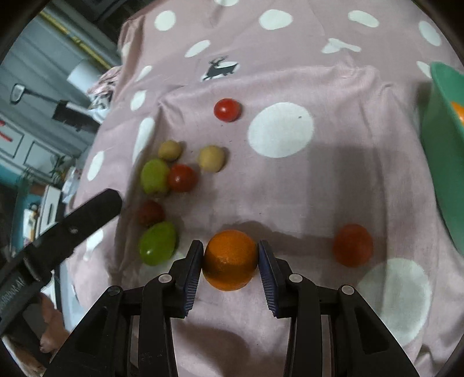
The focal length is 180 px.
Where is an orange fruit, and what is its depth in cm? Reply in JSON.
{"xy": [231, 253], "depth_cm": 10.4}
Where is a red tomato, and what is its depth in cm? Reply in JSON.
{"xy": [228, 109], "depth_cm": 17.3}
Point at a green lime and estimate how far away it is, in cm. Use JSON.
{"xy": [157, 245], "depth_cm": 14.4}
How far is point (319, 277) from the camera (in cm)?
10.8
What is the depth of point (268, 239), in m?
0.133
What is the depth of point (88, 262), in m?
0.203
